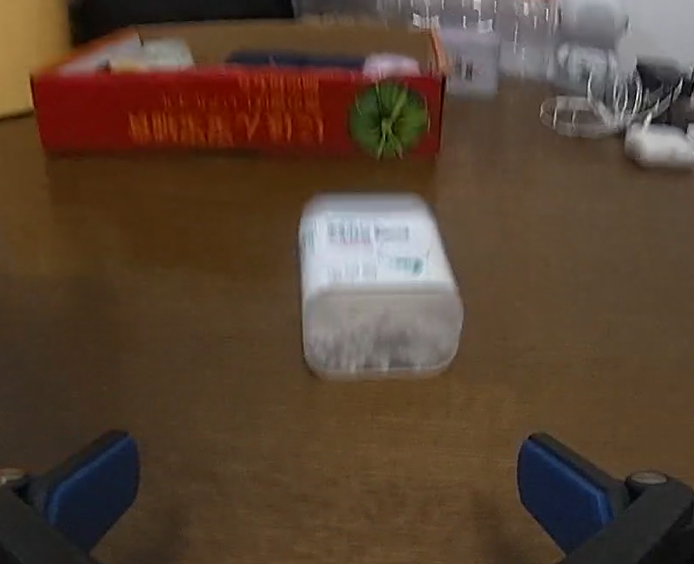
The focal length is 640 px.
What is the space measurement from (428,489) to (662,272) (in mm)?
217

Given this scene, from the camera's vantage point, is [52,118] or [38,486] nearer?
[38,486]

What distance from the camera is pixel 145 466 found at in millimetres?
217

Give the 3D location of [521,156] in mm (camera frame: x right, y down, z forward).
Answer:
(139, -100, 495)

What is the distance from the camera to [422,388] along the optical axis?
25.9 centimetres

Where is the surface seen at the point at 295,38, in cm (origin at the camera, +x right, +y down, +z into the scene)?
(-5.2, -25.3, 63.7)

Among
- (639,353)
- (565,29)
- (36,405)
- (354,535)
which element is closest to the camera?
(354,535)

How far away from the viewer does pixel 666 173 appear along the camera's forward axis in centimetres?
48.4

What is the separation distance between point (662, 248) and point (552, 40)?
1.465ft

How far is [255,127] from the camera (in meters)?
0.463

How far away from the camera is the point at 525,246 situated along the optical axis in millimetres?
367

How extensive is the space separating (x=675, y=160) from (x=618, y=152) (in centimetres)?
5.2

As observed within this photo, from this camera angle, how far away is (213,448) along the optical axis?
228mm

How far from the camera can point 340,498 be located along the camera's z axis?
8.25 inches

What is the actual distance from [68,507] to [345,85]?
38.7cm

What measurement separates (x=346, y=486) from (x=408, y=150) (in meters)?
0.302

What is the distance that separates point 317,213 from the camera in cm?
29.5

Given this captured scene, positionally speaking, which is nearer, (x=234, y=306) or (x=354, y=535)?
(x=354, y=535)

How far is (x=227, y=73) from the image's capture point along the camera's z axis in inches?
17.42

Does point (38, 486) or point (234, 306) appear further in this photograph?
point (234, 306)

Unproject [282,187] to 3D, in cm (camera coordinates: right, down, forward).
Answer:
(-4.3, -6.3, 42.9)

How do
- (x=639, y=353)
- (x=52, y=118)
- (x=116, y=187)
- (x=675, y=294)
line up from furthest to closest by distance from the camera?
(x=52, y=118), (x=116, y=187), (x=675, y=294), (x=639, y=353)

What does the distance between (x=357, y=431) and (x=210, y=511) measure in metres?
0.064
